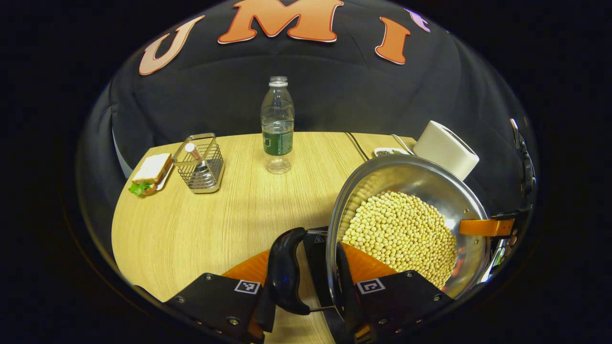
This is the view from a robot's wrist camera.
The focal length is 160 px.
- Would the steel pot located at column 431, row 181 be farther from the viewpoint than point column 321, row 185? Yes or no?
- No
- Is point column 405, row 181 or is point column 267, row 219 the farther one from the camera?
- Point column 267, row 219
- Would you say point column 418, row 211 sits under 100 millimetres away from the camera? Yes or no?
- No
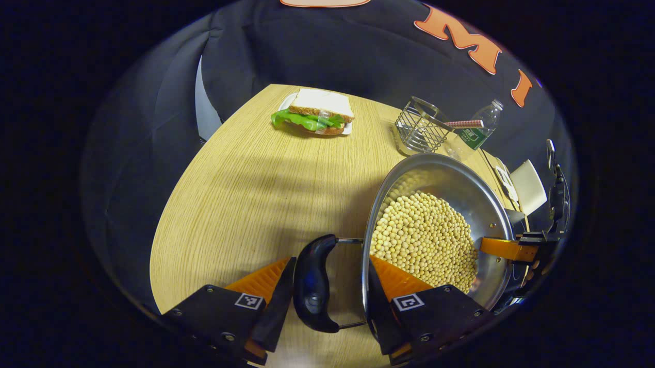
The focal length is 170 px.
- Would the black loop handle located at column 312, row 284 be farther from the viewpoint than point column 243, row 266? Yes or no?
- No
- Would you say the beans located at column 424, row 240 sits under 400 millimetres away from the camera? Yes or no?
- Yes
